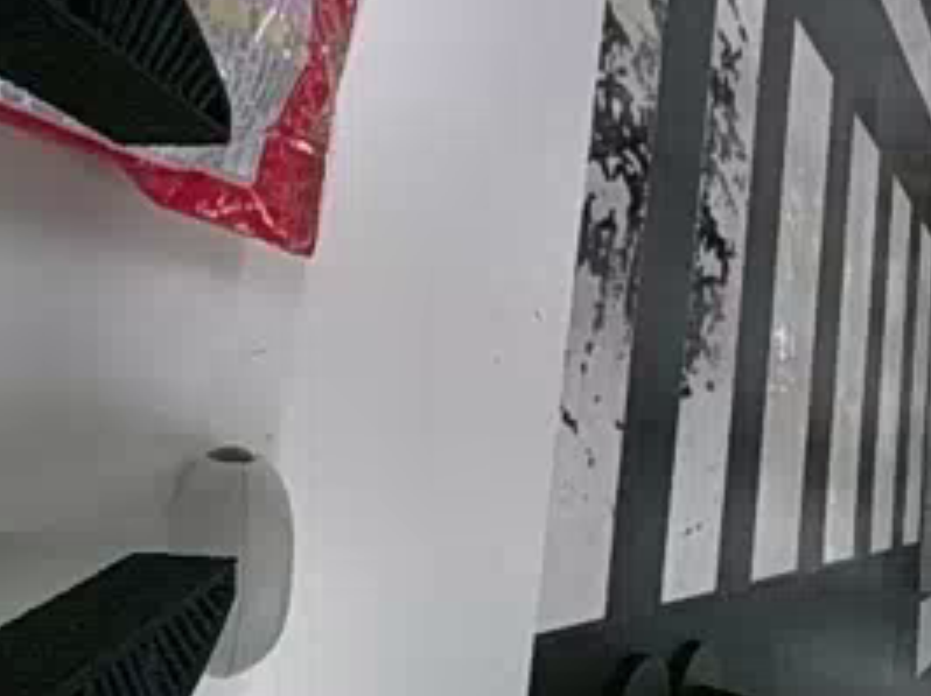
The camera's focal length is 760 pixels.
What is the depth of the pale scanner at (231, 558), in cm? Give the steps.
Physical size ≈ 7.5 cm
Opposite edges: (231, 445), (231, 676)
Size in pixels = 676 - 445 = 231 px
Distance = focal length · physical size / size in pixels = 760 · 7.5 / 231 = 24.7 cm
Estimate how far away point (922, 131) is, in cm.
519.6
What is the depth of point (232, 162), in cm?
25.8
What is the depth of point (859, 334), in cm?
397.0
